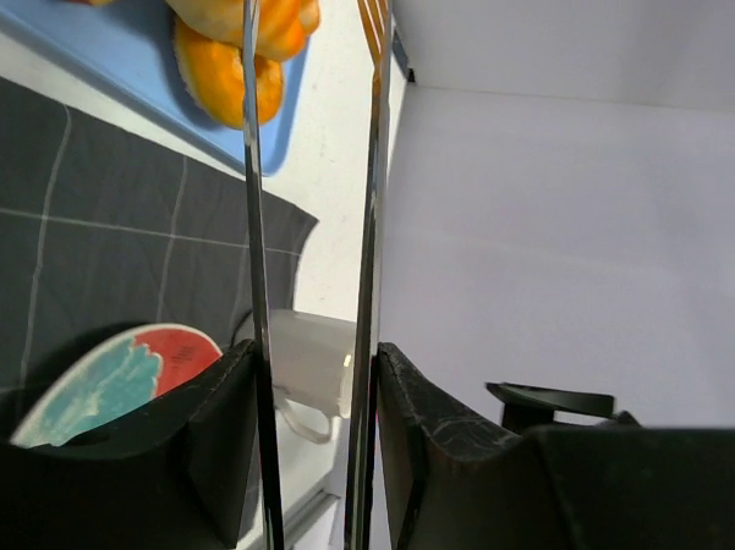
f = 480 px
Q: How far does the TCP still need to travel forward to reach the level of the blue tray at (116, 45)? [m]
A: 0.182 metres
Q: What lateral offset do the fingertips have to make up to be aligned with the blue tray at (116, 45)? [m]
A: 0.112 metres left
